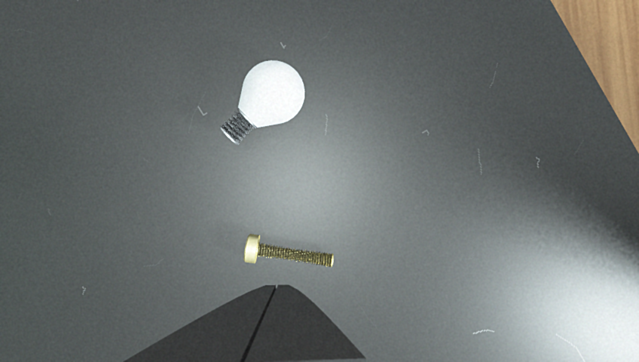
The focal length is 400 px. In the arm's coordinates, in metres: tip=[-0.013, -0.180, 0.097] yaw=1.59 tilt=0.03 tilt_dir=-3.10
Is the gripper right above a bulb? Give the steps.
Bulb: at (266, 99)
Where the gripper would land: (287, 258)
Gap right in the picture ~ -0.007 m
Gap up in the picture ~ 0.082 m
Picture right, in the arm's axes = (cos(yaw), sin(yaw)) = (cos(1.59), sin(1.59)) = (-0.019, 1.000)
Picture up, in the arm's axes = (-sin(yaw), cos(yaw)) = (-1.000, -0.019)
Move = gap right * picture right + gap up * picture up = -0.007 * (-0.019, 1.000) + 0.082 * (-1.000, -0.019) = (-0.082, -0.009) m
New position = tip + move = (-0.013, -0.180) + (-0.082, -0.009) = (-0.095, -0.189) m
Length of the move = sqrt((-0.082)**2 + (-0.009)**2) = 0.082 m
Lined up (within 0.02 m)? 0.082 >= 0.02, so no
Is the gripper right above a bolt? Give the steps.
Bolt: at (294, 254)
Where the gripper would land: (287, 258)
Gap right in the picture ~ 0.004 m
Gap up in the picture ~ 0.003 m
Picture right, in the arm's axes = (cos(yaw), sin(yaw)) = (cos(1.59), sin(1.59)) = (-0.019, 1.000)
Picture up, in the arm's axes = (-sin(yaw), cos(yaw)) = (-1.000, -0.019)
Move = gap right * picture right + gap up * picture up = 0.004 * (-0.019, 1.000) + 0.003 * (-1.000, -0.019) = (-0.003, 0.004) m
New position = tip + move = (-0.013, -0.180) + (-0.003, 0.004) = (-0.016, -0.176) m
Length of the move = sqrt((-0.003)**2 + 0.004**2) = 0.005 m
Lined up (within 0.02 m)? 0.005 < 0.02, so yes
